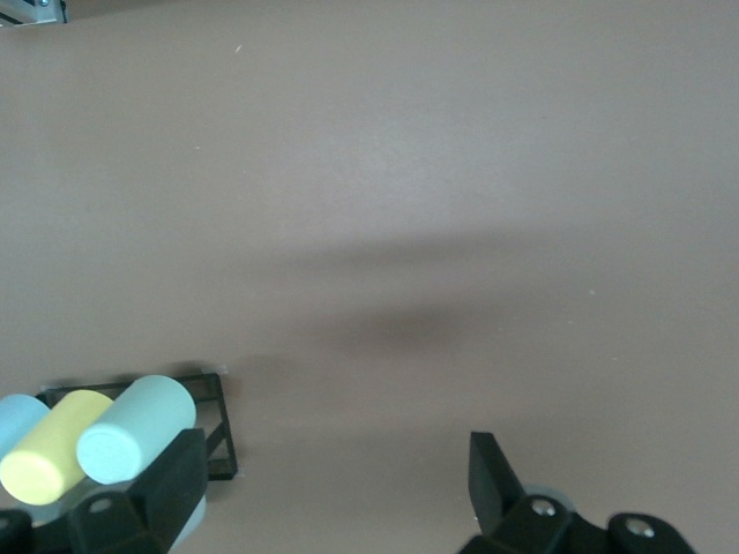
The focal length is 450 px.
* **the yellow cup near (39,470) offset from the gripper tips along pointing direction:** 20.3 centimetres
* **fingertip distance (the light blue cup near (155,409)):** 31.1 centimetres
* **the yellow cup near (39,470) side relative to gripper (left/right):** Left
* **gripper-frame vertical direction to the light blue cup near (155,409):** Down
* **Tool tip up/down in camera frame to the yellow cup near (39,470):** Down
